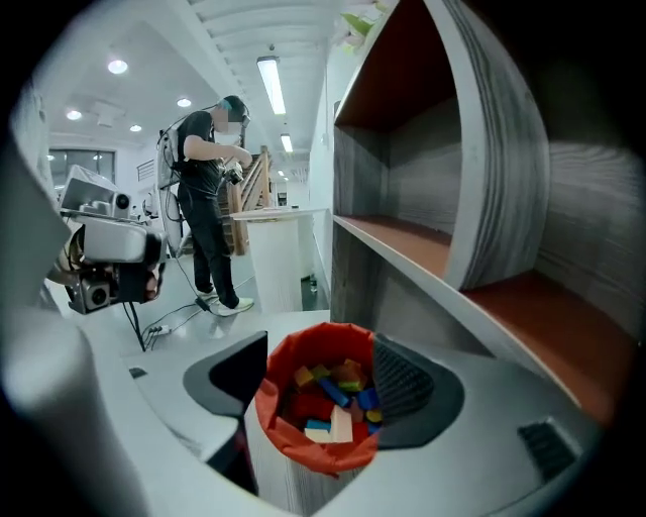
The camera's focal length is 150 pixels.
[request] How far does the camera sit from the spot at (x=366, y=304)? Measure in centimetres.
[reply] Around 43.5 centimetres.
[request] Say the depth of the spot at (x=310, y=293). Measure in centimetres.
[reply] The depth is 138.4 centimetres.
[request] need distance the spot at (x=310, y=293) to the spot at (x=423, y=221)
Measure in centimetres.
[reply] That's roughly 125.7 centimetres.
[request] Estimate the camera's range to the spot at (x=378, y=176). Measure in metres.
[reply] It's roughly 0.313 metres from the lens.
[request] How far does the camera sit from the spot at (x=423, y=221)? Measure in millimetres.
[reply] About 225 millimetres from the camera.
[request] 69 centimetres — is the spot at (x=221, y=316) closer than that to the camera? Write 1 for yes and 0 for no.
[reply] 0
